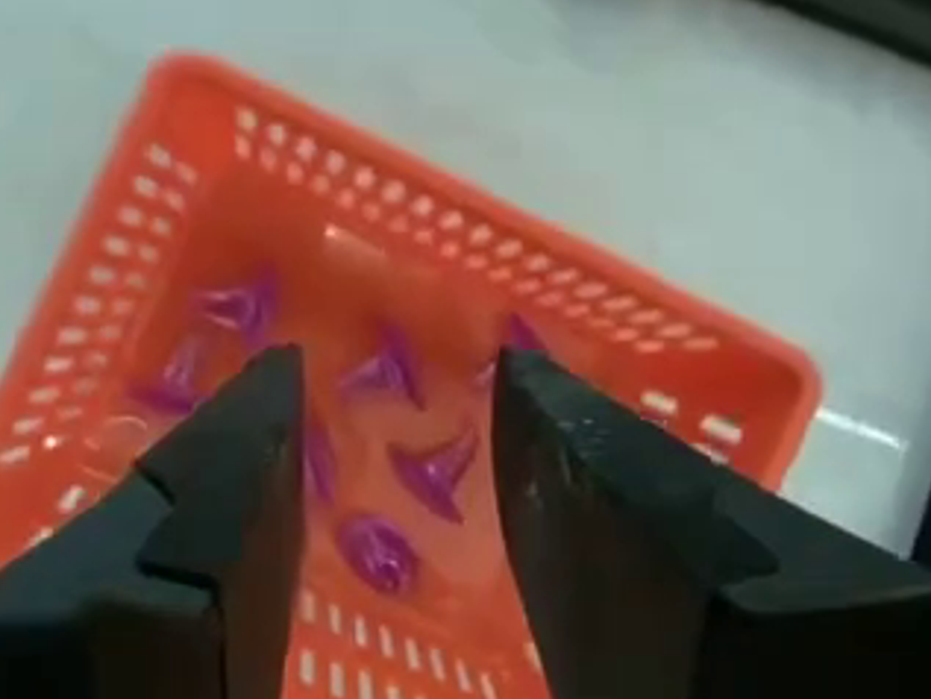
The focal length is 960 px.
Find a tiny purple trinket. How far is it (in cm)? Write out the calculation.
Location: (377, 550)
Opposite edges: (345, 520), (412, 587)
Span in pixels = √((412 - 345)² + (587 - 520)²) = 95 px
Physical span ≈ 2.5 cm
Depth = focal length · physical span / span in pixels = 960 · 2.5 / 95 = 25.3 cm
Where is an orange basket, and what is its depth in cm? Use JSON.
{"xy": [265, 218], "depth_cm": 24.3}
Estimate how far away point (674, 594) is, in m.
0.066
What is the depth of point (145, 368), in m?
0.241
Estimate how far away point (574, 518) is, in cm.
8.2
